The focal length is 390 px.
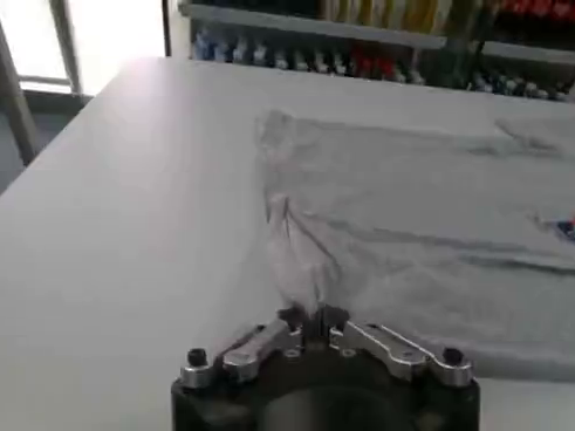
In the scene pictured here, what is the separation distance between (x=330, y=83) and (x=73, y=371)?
0.53 m

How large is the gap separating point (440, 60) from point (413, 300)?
52.96 inches

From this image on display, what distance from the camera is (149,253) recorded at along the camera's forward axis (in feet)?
0.92

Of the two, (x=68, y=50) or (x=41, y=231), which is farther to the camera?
(x=68, y=50)

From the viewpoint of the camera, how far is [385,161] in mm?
432

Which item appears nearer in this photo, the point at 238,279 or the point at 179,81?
the point at 238,279

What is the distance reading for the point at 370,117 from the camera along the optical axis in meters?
0.53

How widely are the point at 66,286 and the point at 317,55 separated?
4.508 feet

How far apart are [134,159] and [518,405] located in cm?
36.4

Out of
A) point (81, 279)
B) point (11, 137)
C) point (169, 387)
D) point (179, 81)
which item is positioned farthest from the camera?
point (11, 137)

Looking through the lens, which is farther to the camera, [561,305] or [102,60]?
[102,60]

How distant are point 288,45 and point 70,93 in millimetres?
1210

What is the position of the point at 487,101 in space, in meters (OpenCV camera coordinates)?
(0.330, -0.188, 0.633)

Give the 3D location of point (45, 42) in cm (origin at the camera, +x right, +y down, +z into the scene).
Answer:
(-118.1, -84.2, 188.4)

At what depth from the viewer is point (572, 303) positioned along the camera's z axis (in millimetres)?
285

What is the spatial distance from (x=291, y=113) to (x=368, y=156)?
13.0 cm

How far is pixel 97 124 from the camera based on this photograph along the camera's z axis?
424mm

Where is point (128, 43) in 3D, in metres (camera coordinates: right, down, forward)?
(-0.768, -0.828, 1.868)

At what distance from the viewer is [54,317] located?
0.759 ft

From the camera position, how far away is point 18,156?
1.73m

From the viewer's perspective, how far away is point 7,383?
19.8cm

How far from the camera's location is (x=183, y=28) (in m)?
1.40

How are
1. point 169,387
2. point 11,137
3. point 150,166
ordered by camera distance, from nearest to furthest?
point 169,387, point 150,166, point 11,137
